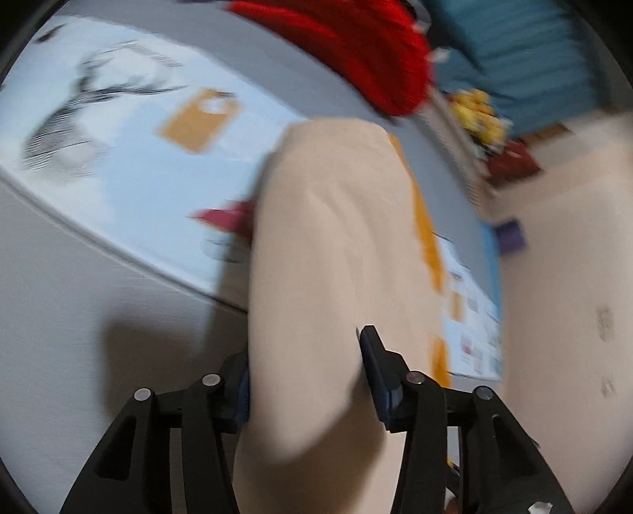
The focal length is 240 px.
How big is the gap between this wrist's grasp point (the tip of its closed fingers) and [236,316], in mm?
102

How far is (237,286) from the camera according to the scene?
0.213m

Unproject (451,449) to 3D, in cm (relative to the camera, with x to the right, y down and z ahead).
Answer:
(33.7, 44.7, 40.6)

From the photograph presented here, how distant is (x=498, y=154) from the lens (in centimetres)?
103.6

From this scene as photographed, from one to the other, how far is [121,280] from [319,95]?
18.22 inches

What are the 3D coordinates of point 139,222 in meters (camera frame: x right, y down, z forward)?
(-0.150, -0.040, 0.167)

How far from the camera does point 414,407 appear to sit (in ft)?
0.210

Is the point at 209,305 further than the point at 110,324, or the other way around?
the point at 209,305

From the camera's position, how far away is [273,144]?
0.942 feet

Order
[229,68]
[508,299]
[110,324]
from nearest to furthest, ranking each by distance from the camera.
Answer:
[110,324] → [229,68] → [508,299]

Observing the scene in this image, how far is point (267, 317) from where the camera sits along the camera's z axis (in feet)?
0.313

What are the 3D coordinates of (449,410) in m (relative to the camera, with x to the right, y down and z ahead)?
(0.044, 0.046, 0.060)

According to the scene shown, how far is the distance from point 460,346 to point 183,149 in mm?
674

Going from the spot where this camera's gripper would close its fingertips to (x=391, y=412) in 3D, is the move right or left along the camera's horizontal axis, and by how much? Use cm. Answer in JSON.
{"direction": "right", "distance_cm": 2.5}

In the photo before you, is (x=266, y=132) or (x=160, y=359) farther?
(x=266, y=132)

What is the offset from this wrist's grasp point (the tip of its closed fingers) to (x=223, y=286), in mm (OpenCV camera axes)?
(-80, -19, 73)

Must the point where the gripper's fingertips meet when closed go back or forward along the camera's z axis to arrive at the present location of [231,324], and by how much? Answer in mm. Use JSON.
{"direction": "forward", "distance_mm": 70}

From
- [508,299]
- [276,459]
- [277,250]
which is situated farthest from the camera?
[508,299]

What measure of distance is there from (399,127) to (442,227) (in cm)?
33.8

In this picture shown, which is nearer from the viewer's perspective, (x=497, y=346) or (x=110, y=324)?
(x=110, y=324)

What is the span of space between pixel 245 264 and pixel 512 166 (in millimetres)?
1527

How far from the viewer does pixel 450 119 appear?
893 millimetres

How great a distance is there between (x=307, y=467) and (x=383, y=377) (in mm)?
46

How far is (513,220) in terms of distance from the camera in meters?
1.044

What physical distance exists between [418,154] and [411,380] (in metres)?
0.768

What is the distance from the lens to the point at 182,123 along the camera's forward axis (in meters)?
0.208

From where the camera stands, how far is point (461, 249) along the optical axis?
0.687 m
